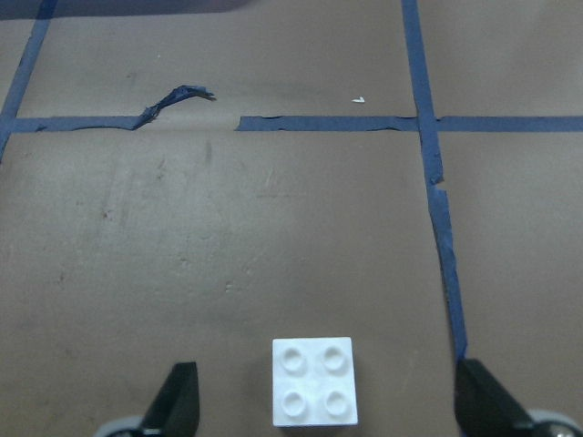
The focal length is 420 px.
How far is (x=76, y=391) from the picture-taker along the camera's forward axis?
0.604 ft

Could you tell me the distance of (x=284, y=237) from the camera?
211mm

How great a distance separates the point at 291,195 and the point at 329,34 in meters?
0.116

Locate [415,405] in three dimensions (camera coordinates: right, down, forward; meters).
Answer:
(0.052, 0.079, 0.179)

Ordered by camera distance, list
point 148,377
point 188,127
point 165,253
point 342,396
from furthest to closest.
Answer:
point 188,127 > point 165,253 > point 148,377 > point 342,396

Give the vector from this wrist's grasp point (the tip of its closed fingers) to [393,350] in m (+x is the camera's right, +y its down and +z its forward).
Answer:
(0.033, 0.001, 0.027)

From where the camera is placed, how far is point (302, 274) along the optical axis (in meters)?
0.203

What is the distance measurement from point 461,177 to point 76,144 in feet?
0.691

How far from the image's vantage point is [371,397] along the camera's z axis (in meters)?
0.180

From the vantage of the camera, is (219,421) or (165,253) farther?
(165,253)

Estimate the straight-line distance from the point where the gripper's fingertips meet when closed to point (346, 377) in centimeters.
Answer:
1.1

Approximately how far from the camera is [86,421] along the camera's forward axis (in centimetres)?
17.9

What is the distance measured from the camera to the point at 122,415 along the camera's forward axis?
18.0 cm

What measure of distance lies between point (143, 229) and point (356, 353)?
12.0cm

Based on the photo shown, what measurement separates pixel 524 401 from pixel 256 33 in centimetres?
24.6

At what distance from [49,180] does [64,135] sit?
0.096ft

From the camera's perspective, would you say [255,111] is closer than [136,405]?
No

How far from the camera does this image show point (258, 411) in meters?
0.179

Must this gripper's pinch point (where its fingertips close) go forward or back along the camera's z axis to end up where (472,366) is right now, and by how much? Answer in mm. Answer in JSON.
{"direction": "back", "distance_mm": 22}

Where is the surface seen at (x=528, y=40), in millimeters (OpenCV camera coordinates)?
(145, -110, 259)

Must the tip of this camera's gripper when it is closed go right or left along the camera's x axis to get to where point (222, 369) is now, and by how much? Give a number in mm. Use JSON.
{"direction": "left", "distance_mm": 43}

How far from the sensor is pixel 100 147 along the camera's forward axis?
235 millimetres

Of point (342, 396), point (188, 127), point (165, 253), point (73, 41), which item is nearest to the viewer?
point (342, 396)

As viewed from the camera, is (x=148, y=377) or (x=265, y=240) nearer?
(x=148, y=377)

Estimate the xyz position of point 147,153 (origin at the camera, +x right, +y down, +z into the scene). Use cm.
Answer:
(-8.0, -3.6, 23.3)

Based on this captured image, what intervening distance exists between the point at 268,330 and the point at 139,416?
2.55 inches

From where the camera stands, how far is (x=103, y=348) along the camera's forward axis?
191 mm
